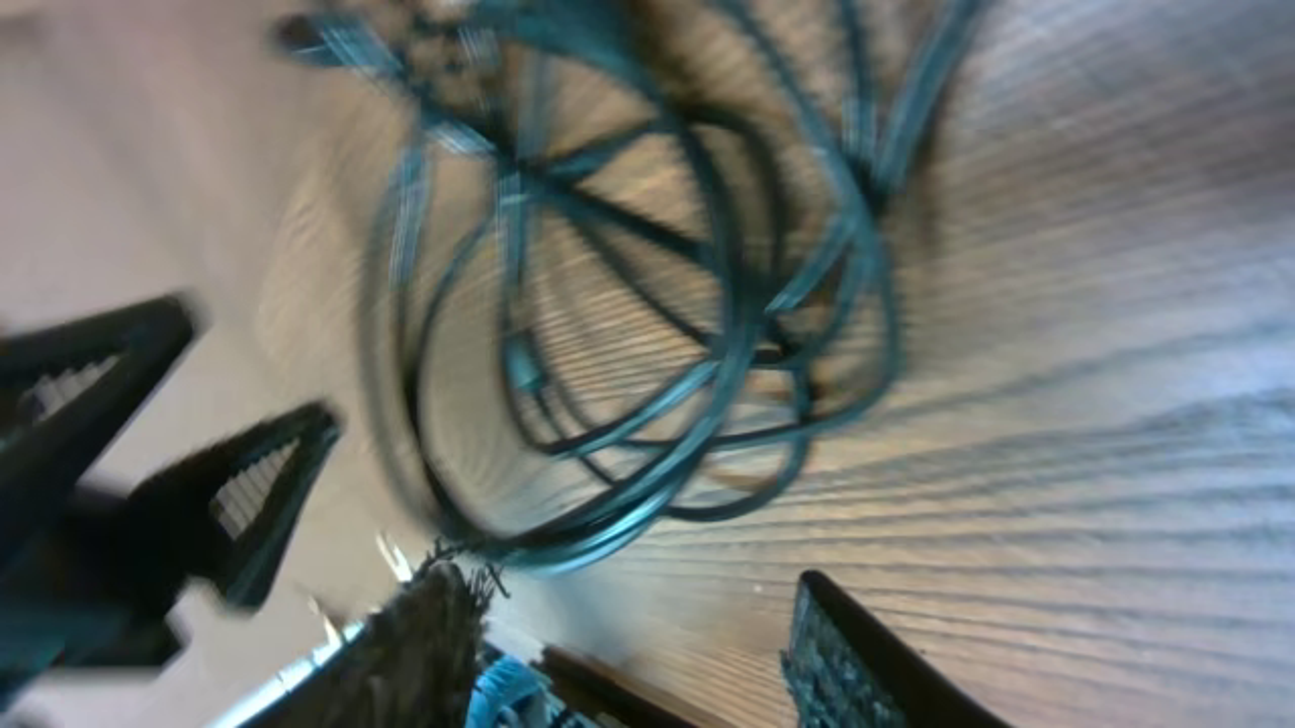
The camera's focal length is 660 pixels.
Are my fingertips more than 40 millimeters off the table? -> Yes
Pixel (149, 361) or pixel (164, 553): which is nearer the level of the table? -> Pixel (149, 361)
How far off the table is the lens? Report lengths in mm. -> 113 millimeters
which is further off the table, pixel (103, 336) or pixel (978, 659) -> Pixel (103, 336)
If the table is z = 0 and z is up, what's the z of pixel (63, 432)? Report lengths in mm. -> 132 millimeters
